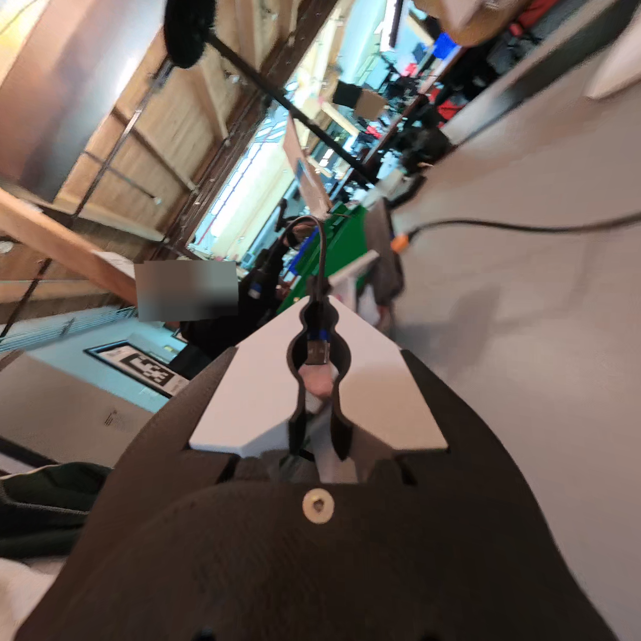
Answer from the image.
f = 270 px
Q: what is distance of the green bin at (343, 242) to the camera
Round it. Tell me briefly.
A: 53 centimeters or so.
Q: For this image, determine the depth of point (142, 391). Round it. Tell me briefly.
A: 402 centimeters from the camera.
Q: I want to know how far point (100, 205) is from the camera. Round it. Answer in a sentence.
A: That's 385 centimeters.
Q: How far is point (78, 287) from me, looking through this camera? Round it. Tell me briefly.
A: About 420 centimeters.
